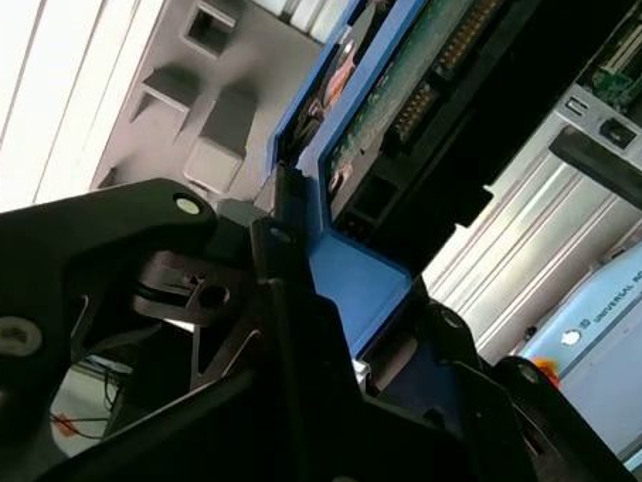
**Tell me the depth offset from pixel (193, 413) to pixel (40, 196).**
40.8 centimeters

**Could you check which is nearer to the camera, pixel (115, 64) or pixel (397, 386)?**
pixel (397, 386)

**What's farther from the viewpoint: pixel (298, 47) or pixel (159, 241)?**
pixel (298, 47)

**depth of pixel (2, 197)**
48.0 centimeters

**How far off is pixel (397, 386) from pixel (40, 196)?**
45.0 centimeters

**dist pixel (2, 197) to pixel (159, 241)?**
45.9 centimeters

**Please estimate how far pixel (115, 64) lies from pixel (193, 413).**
41.6 centimeters

